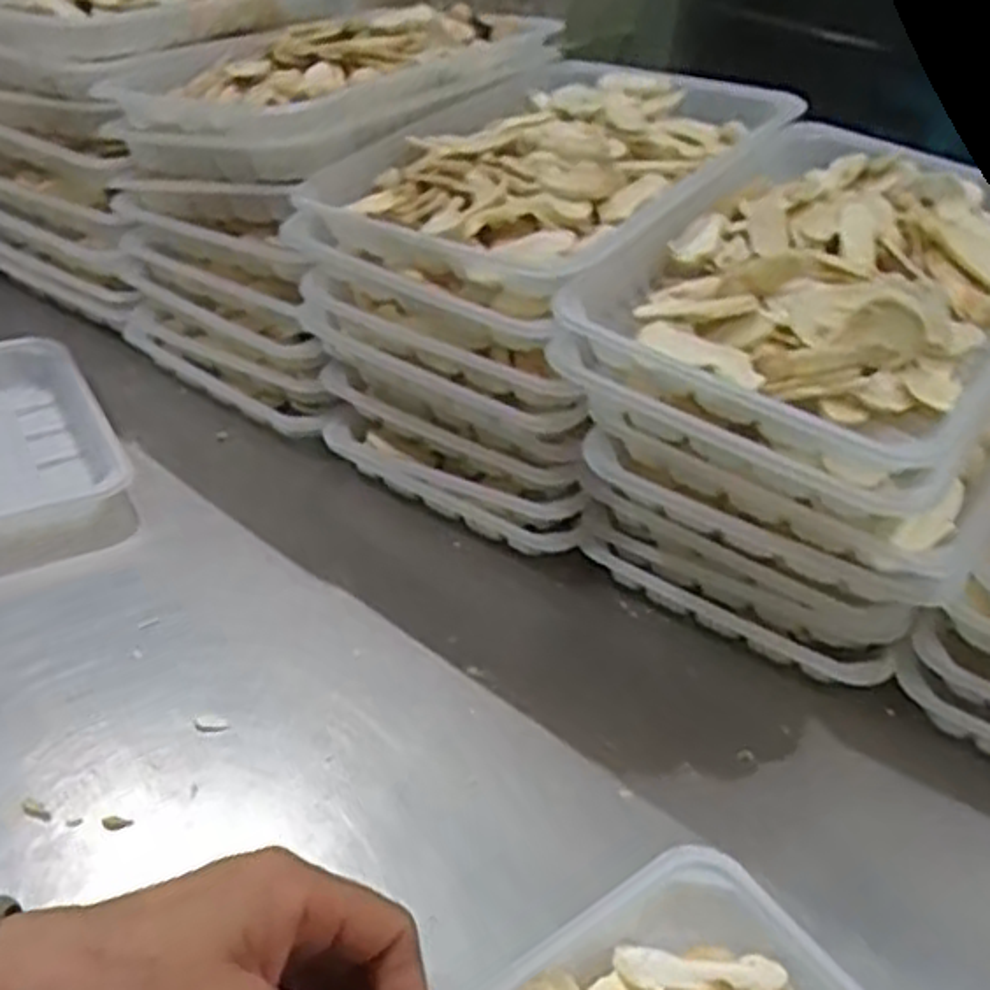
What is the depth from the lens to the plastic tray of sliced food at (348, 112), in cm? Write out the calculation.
Edge pixels: (125, 144), (556, 53)
Physical size across the view ~ 24.6 cm
Size in pixels = sqrt((556 - 125)**2 + (144 - 53)**2) = 441 px
Focal length ~ 1030 px
Distance = focal length * physical size / size in pixels = 1030 * 24.6 / 441 = 57.5 cm
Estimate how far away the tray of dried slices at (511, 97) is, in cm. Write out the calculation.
Edge pixels: (292, 201), (806, 106)
Physical size across the view ~ 25.9 cm
Size in pixels = sqrt((806 - 292)**2 + (201 - 106)**2) = 523 px
Distance = focal length * physical size / size in pixels = 1030 * 25.9 / 523 = 51.0 cm
